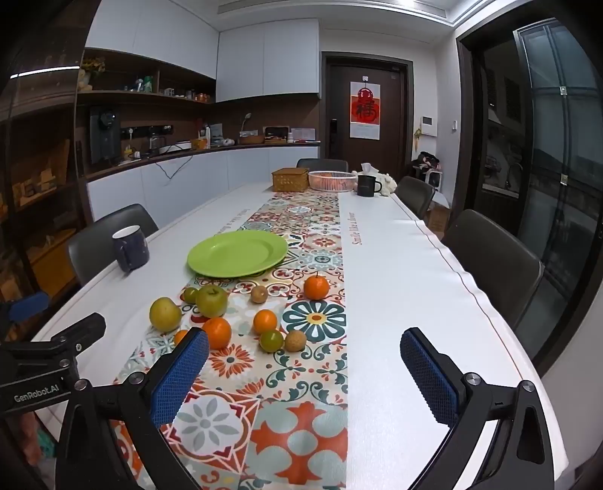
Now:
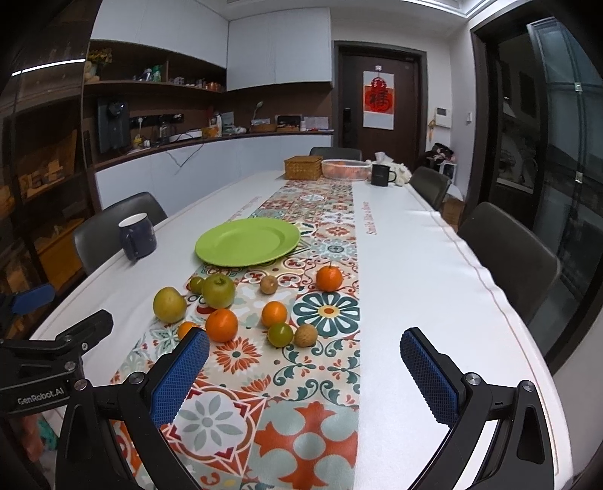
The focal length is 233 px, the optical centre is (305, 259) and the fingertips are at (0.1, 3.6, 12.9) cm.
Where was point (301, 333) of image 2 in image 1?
[291, 339]
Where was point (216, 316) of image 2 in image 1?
[210, 324]
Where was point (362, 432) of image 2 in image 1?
[351, 428]
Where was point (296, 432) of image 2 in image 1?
[289, 430]
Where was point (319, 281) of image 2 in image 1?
[307, 290]
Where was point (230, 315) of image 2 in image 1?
[223, 323]
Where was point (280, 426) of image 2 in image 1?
[274, 425]
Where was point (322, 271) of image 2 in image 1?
[309, 281]
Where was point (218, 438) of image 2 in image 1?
[215, 438]
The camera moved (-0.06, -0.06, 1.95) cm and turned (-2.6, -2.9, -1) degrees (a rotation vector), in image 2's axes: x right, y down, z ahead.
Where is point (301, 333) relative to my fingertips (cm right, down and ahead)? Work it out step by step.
Same point in image 1: (291, 339)
Lens distortion: small
Corrected for the turn = (291, 339) rotated by (2.6, 2.9, 1) degrees = (302, 327)
Parallax in y = 327 - 333 = -6 px, too small to triangulate
Depth ≈ 25.2 cm
Right of the camera ≈ -0.4 cm
Down from the camera ≈ 8.3 cm
From the fingertips = (right, down, depth) - fingertips = (-0.4, 8.3, 25.2) - (0.1, 3.6, 12.9) = (-0.5, 4.7, 12.3) cm
Between the fingers? no
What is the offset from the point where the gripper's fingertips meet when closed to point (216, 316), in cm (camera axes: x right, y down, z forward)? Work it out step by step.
Same point in image 1: (210, 324)
Lens distortion: small
Corrected for the turn = (210, 324) rotated by (2.6, 2.9, 1) degrees = (223, 310)
Parallax in x = 223 - 216 = 7 px, too small to triangulate
Depth ≈ 25.6 cm
Right of the camera ≈ -10.5 cm
Down from the camera ≈ 6.7 cm
From the fingertips = (right, down, depth) - fingertips = (-10.5, 6.7, 25.6) - (0.1, 3.6, 12.9) = (-10.6, 3.1, 12.7) cm
Between the fingers? no
